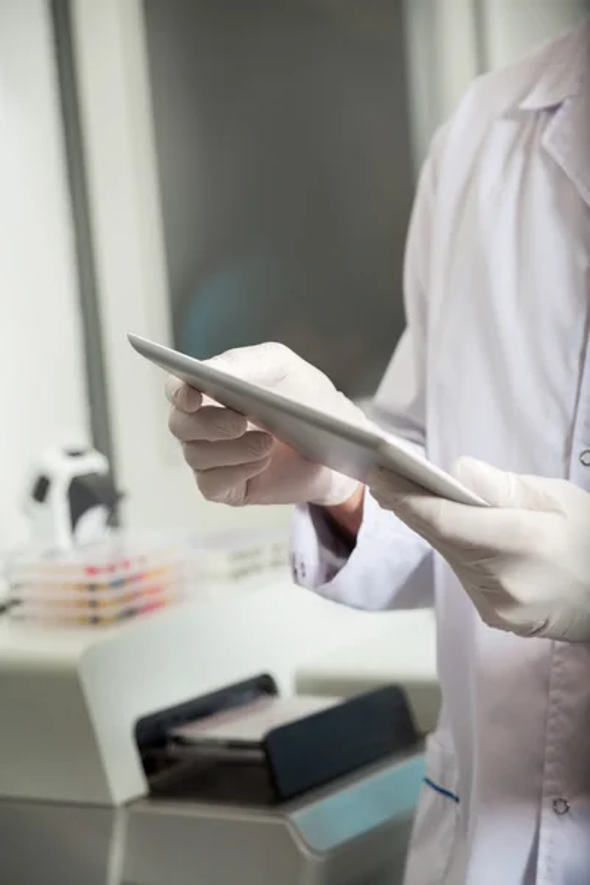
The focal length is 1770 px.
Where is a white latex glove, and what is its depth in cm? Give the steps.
Position in the image: (251, 449)
Opposite edges: (167, 390), (357, 483)
Span in the image = sqrt((357 - 167)**2 + (483 - 390)**2) = 212 px
True span ~ 12.5 cm
Distance from the camera = focal length * true span / span in the image = 1770 * 12.5 / 212 = 104.4 cm
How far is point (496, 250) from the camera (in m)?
1.069
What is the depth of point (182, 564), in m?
1.348
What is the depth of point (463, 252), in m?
1.089
